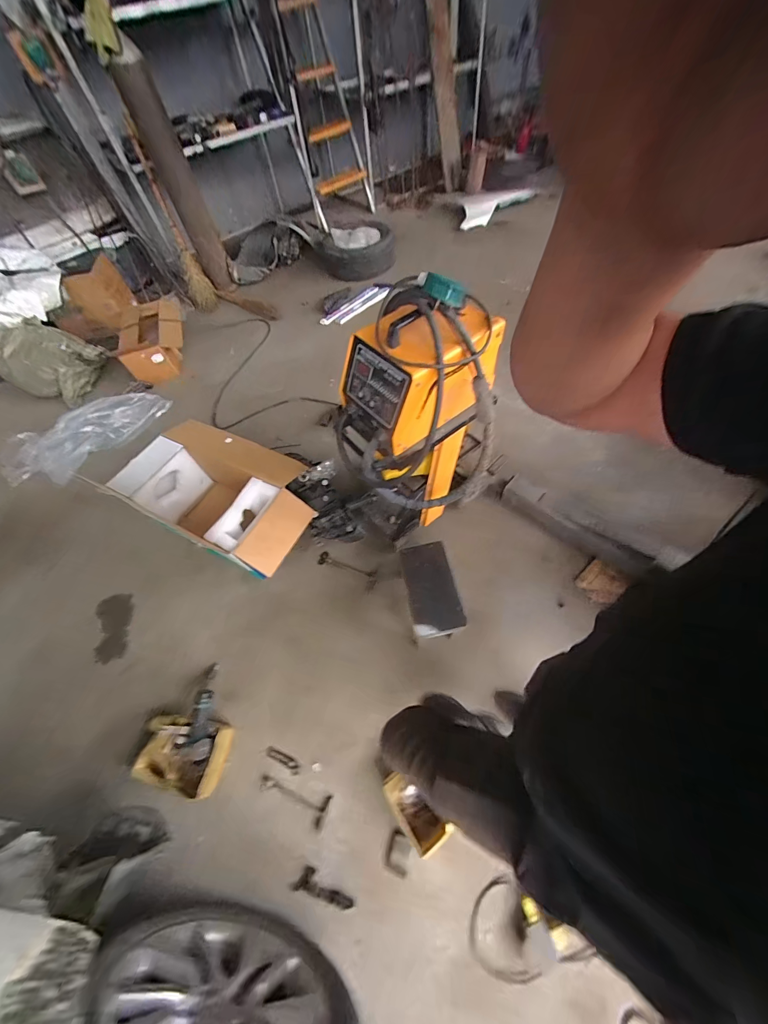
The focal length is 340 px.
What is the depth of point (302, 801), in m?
1.108
